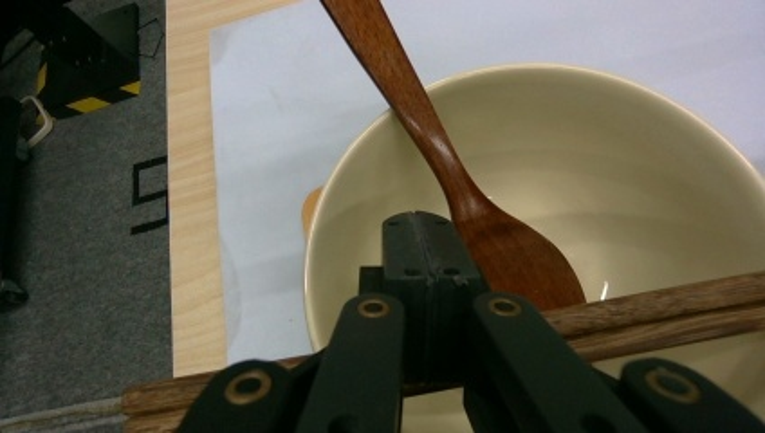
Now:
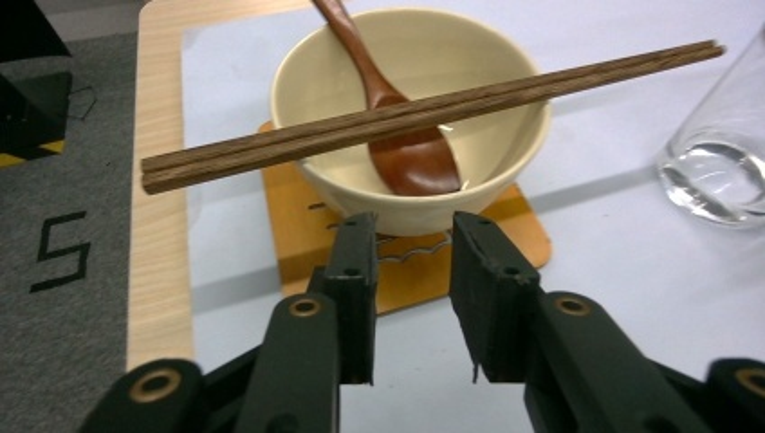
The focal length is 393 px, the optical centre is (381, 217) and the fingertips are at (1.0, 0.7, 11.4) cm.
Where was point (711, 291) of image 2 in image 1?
out of view
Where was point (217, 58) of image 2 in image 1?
[252, 79]
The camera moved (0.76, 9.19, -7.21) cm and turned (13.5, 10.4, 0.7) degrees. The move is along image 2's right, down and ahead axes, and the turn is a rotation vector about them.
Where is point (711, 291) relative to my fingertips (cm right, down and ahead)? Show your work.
In image 1: out of view, so can't triangulate
Estimated depth ≈ 19.4 cm
Right of the camera ≈ 16.5 cm
Down from the camera ≈ 3.7 cm
Offset = (right, down, depth) − fingertips = (16.5, 3.7, 19.4) − (1.0, 0.7, 11.4) = (15.5, 3.0, 8.0) cm
Between the fingers? no
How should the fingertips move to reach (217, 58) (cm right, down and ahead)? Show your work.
In image 1: (252, 79)
Lens distortion: small
Without the rotation = (252, 79) rotated by (-13.5, -10.4, -0.7) degrees = (175, 172)
Parallax in y = 172 − 58 = 114 px
Pixels from centre = 172 − 217 = -45 px
Depth = (focal length × move down − pixels from centre × move ahead) ÷ parallax = (393 × 9.19 − (-45) × (-7.21)) ÷ 114 = (3611.67 − 324.45) ÷ 114 = 3287.22 ÷ 114 = 28.8 cm
Right of the camera ≈ -12.2 cm
Down from the camera ≈ -11.8 cm
Offset = (right, down, depth) − fingertips = (-12.2, -11.8, 28.8) − (1.0, 0.7, 11.4) = (-13.2, -12.5, 17.4) cm
Between the fingers? no
